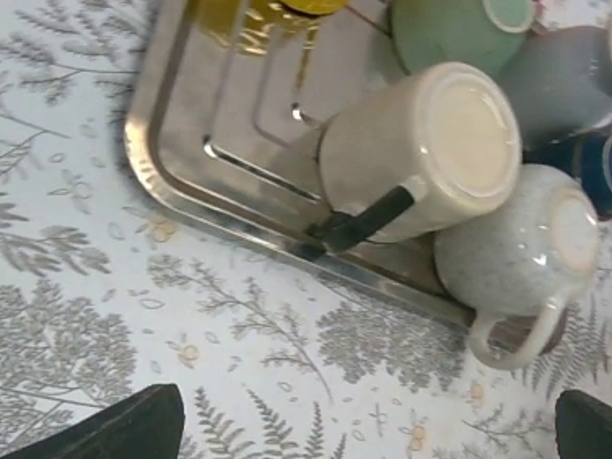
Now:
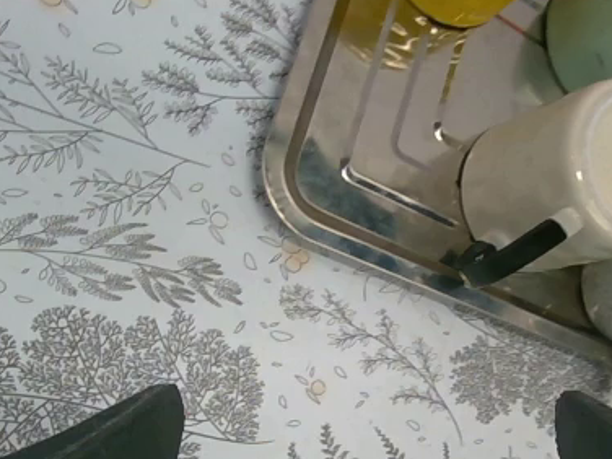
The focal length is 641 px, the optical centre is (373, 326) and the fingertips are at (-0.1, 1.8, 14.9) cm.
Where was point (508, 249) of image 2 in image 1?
[363, 216]
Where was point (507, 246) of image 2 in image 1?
[362, 213]
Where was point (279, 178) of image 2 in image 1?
[142, 150]
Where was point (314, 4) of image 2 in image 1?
out of view
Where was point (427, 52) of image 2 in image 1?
[282, 37]
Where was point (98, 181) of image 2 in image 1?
out of view
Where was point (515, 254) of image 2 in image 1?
[370, 221]
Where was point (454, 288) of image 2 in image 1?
[318, 257]
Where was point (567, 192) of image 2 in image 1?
[413, 162]
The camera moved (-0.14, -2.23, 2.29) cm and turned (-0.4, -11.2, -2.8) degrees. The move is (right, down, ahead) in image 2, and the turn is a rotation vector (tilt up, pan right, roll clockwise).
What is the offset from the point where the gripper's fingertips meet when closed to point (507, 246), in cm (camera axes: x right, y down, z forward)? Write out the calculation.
Match in image 1: (362, 213)
Lens distortion: small
Without the rotation = (362, 213) rotated by (0.4, 11.2, 2.8) degrees = (494, 209)
Shift in y = 209 - 246 = -37 px
Pixels from centre = 209 - 326 = -117 px
Depth = (focal length * move down - pixels from centre * move ahead) / shift = (641 * (-2.23) - (-117) * 2.29) / (-37) = (-1429.43 - (-267.93)) / (-37) = -1161.5 / (-37) = 31.4 cm
Right of the camera = (x - centre x) * depth / focal length = (507 - 373) * 31.4 / 641 = 6.6 cm
Down from the camera = (y - centre y) * depth / focal length = (246 - 326) * 31.4 / 641 = -3.9 cm
From the fingertips = (right, down, depth) - fingertips = (6.6, -3.9, 31.4) - (-0.1, 1.8, 14.9) = (6.7, -5.7, 16.5) cm
Between the fingers? no
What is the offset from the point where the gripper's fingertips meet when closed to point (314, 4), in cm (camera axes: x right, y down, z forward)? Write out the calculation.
Match in image 1: out of view, so can't triangulate
Depth by eye ≈ 31.7 cm
Right of the camera ≈ -2.9 cm
Down from the camera ≈ -16.1 cm
From the fingertips = (right, down, depth) - fingertips = (-2.9, -16.1, 31.7) - (-0.1, 1.8, 14.9) = (-2.8, -17.9, 16.8) cm
Between the fingers? no
